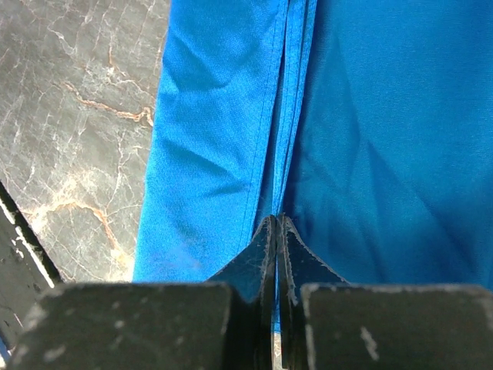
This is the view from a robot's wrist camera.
In the left-right direction, how far is the napkin at (289, 146) from the fingers? A rough figure will do.

Right: 5mm.

Forward distance along the gripper's pointing direction, fingertips to the napkin at (289, 146)?
A. 63mm B. 133mm C. 14mm D. 30mm

D.

